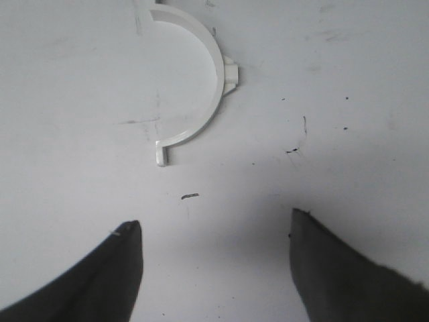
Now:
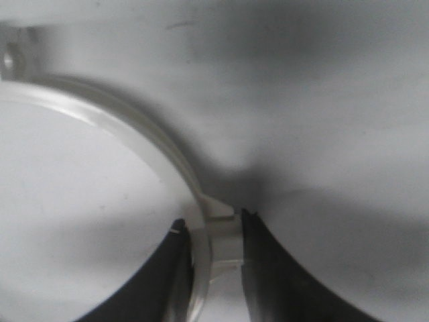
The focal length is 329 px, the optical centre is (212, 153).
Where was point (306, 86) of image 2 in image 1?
[23, 43]
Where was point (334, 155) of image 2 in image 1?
[37, 72]
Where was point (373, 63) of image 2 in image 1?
[49, 34]
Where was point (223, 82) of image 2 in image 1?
out of view
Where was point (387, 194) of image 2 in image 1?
[63, 89]
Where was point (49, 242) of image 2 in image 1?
out of view
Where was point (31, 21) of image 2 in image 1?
out of view
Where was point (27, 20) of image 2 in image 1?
out of view
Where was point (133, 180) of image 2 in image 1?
out of view
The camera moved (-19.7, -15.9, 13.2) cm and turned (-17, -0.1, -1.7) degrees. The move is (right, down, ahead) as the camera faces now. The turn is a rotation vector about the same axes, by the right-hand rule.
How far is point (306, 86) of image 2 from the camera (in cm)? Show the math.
Match in image 1: (23, 43)
Lens distortion: small
Without the rotation = (23, 43) rotated by (17, 0.1, 1.7) degrees = (-2, -88)
Shift in x = -2 - 306 = -308 px
Pixels from centre = -2 - 212 = -214 px
Depth = (focal length * move right - pixels from centre * move ahead) / shift = (329 * (-19.7) - (-214) * 13.2) / (-308) = (-6481.3 - (-2824.8)) / (-308) = -3656.5 / (-308) = 11.9 cm
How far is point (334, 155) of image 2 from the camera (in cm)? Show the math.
Match in image 1: (37, 72)
Lens distortion: small
Without the rotation = (37, 72) rotated by (17, 0.1, 1.7) degrees = (19, -49)
Shift in x = 19 - 334 = -315 px
Pixels from centre = 19 - 212 = -193 px
Depth = (focal length * move right - pixels from centre * move ahead) / shift = (329 * (-19.7) - (-193) * 13.2) / (-315) = (-6481.3 - (-2547.6)) / (-315) = -3933.7 / (-315) = 12.5 cm
